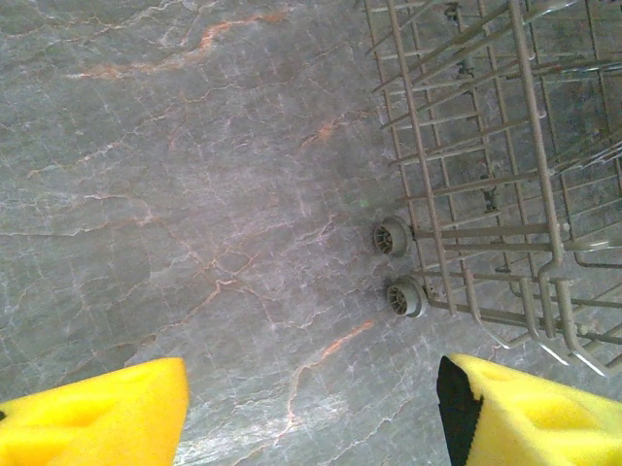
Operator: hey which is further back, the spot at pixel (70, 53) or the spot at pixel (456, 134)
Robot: spot at pixel (456, 134)
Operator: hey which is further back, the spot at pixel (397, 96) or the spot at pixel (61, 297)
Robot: spot at pixel (397, 96)
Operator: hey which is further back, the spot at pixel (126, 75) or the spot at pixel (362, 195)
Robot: spot at pixel (362, 195)
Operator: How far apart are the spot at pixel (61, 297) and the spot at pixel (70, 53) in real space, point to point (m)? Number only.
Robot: 0.157
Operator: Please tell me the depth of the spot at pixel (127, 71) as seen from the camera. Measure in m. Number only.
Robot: 0.259
